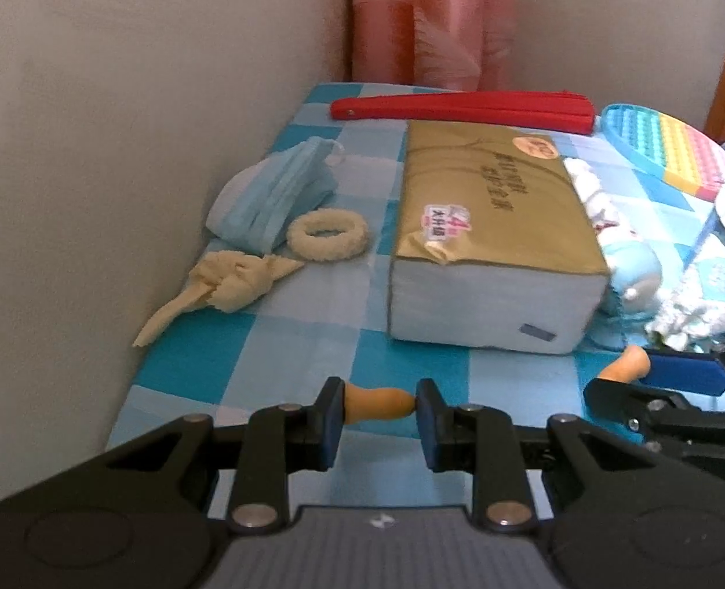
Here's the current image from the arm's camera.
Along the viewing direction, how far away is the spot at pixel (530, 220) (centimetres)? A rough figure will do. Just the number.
18
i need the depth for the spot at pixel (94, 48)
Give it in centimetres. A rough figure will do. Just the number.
13
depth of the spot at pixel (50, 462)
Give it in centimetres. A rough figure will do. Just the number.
14
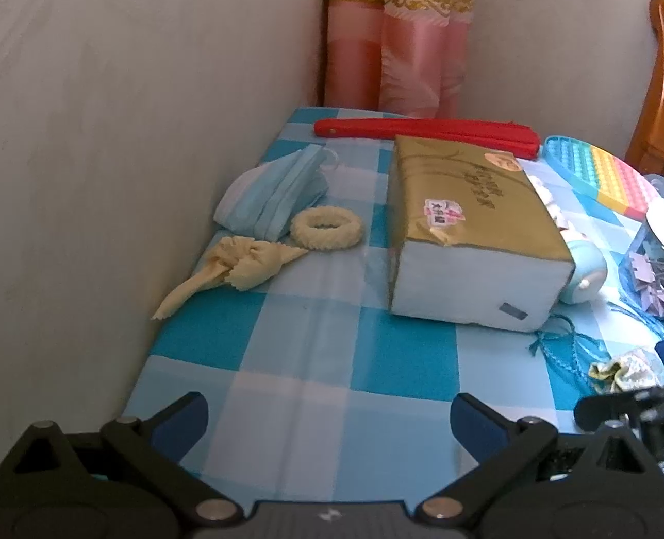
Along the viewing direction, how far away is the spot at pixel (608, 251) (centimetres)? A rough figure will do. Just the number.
29
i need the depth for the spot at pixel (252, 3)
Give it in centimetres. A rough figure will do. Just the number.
25
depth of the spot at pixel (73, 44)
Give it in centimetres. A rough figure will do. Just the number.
10
